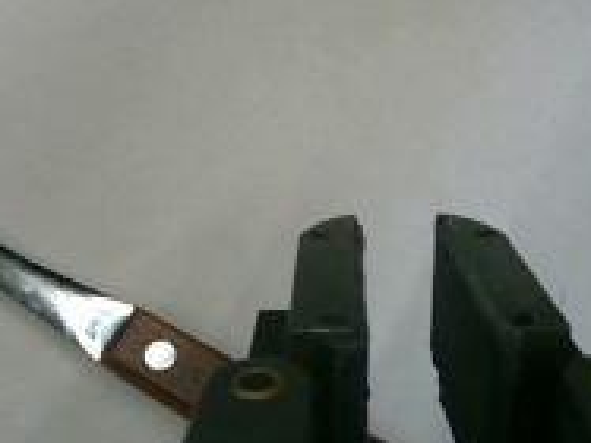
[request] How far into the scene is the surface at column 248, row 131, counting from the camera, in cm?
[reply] Its depth is about 16.5 cm.
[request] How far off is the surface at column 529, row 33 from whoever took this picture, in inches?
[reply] Estimated at 7.2 in.
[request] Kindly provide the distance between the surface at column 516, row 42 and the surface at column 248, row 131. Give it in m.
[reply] My estimate is 0.077 m.
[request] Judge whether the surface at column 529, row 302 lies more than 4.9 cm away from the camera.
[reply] Yes.
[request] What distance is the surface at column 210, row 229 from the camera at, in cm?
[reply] It's roughly 15.5 cm from the lens.
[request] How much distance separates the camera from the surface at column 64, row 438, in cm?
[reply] Depth: 13.6 cm.
